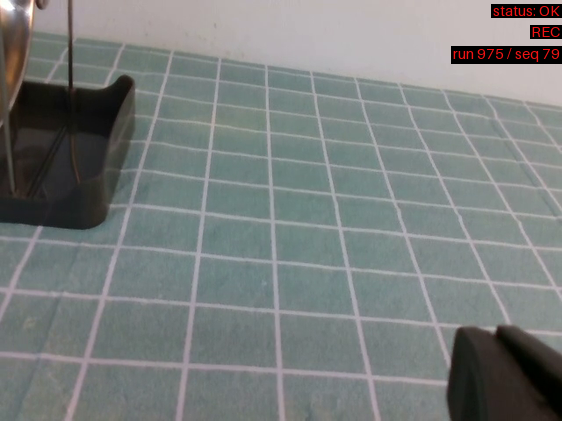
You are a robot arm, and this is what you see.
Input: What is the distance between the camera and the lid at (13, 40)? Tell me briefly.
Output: Depth: 34.1 cm.
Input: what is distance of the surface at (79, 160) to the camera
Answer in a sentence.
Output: The depth is 37.9 cm.
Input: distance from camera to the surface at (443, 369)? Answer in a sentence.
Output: It's roughly 29.0 cm from the lens.
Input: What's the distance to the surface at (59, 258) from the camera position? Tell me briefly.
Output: Maybe 30.3 cm.
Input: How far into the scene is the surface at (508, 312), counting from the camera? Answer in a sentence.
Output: The surface at (508, 312) sits about 33.2 cm away.
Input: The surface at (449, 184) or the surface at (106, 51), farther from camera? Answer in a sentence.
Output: That would be the surface at (106, 51).
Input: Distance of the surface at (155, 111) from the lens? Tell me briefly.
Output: 44.5 cm from the camera.
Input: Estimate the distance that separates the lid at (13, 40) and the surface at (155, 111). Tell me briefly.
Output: roughly 12.5 cm
